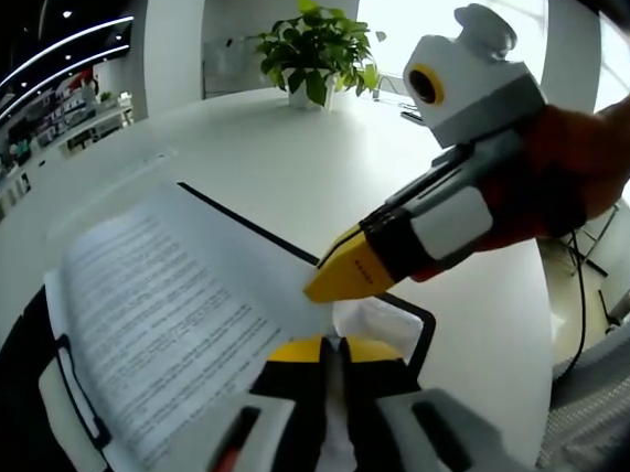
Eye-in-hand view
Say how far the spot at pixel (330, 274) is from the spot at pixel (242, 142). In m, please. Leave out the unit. 0.348
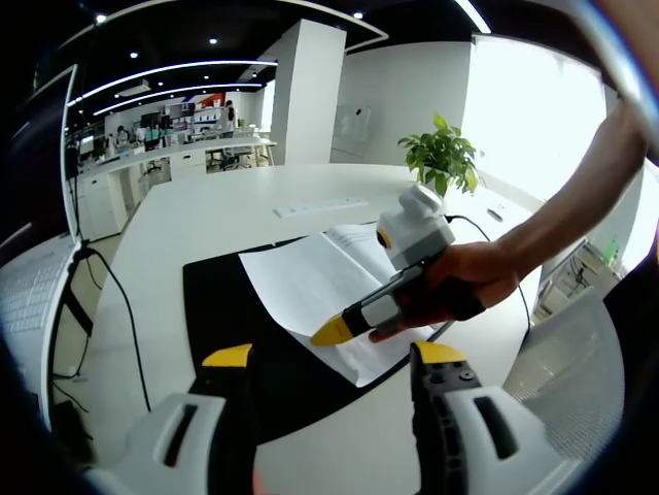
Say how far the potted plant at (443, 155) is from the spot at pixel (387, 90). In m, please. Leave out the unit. 2.607
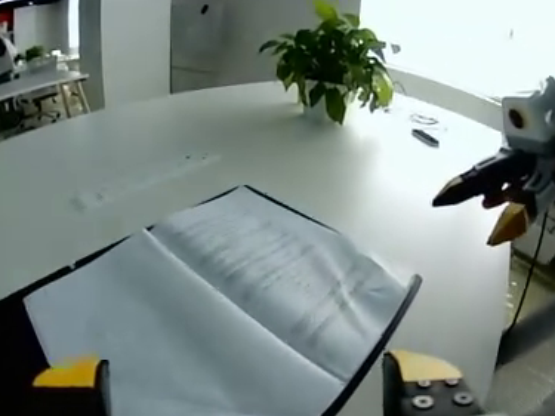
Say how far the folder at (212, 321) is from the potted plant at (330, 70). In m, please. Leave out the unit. 0.733
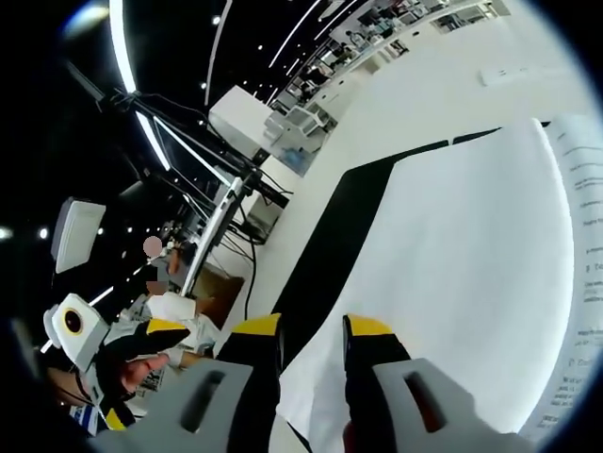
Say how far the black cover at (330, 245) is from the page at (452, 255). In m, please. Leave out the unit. 0.147
